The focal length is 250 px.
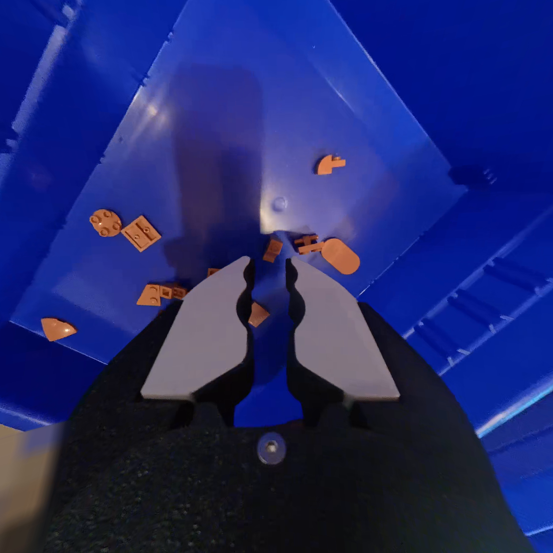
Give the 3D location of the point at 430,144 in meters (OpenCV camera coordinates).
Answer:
(0.092, -0.079, 0.152)

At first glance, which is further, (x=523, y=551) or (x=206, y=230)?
(x=206, y=230)

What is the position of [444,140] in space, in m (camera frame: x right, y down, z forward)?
(0.095, -0.078, 0.144)

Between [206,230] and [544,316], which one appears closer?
[544,316]

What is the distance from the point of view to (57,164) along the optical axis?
0.109 metres

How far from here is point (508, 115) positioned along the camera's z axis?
0.108 m

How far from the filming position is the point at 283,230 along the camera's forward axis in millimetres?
162

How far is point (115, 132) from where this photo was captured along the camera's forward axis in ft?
0.423

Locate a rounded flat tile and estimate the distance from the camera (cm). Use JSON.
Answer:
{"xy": [341, 256], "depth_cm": 17.0}

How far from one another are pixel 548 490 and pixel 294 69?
14.85 inches

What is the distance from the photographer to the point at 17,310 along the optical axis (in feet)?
0.519

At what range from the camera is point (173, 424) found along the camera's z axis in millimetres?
57

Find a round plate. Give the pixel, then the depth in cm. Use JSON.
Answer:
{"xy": [104, 222], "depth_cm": 14.3}

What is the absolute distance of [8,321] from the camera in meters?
0.160

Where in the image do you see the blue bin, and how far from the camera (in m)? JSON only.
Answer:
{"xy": [454, 79], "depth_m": 0.111}

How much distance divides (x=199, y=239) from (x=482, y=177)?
0.169 metres

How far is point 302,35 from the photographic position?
12.4 cm

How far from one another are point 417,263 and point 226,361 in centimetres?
14.7

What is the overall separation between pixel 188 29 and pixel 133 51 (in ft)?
0.102

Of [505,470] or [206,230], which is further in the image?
[505,470]
